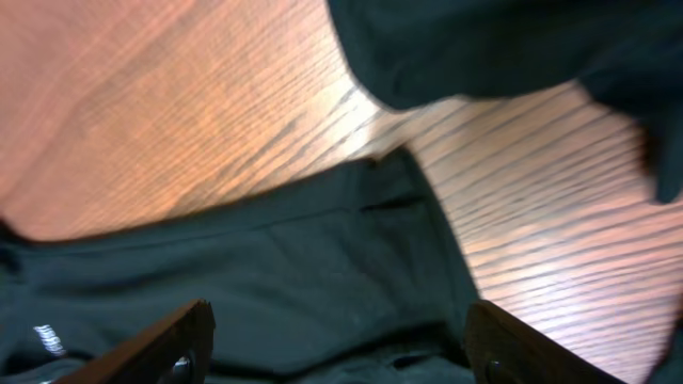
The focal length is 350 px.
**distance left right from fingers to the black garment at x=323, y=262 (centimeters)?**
left 1.1

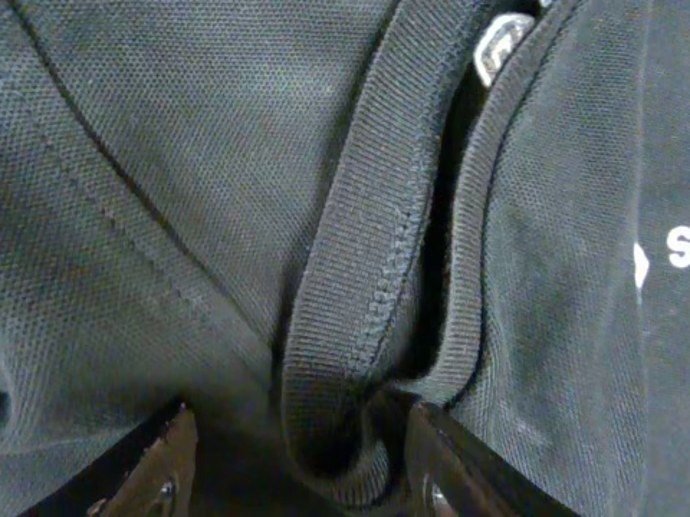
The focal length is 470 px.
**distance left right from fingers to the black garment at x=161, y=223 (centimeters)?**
left 2.5

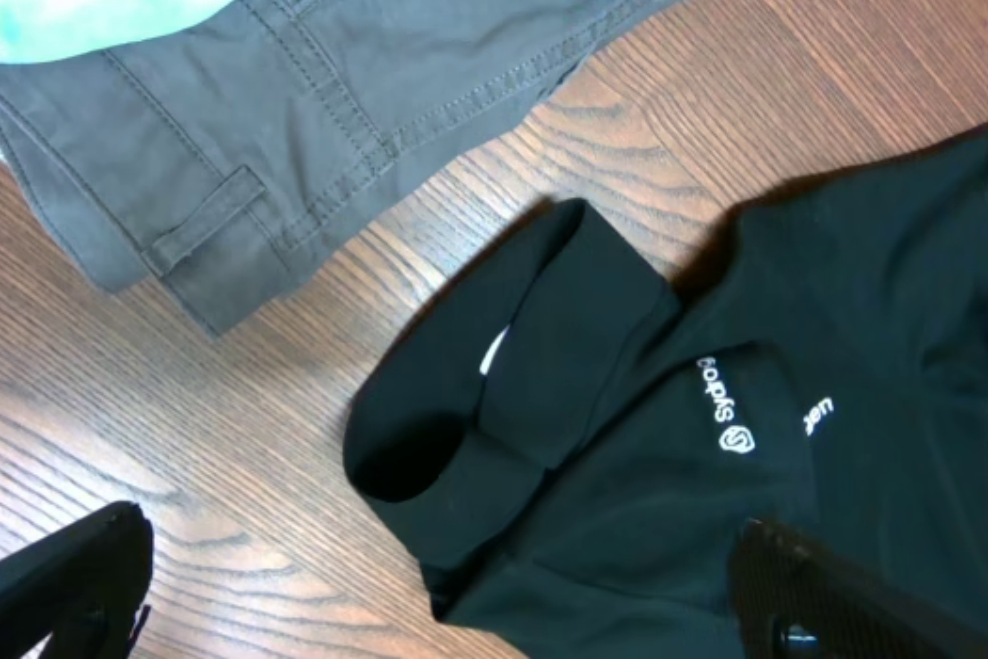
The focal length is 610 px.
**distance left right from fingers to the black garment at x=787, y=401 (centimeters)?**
right 18.2

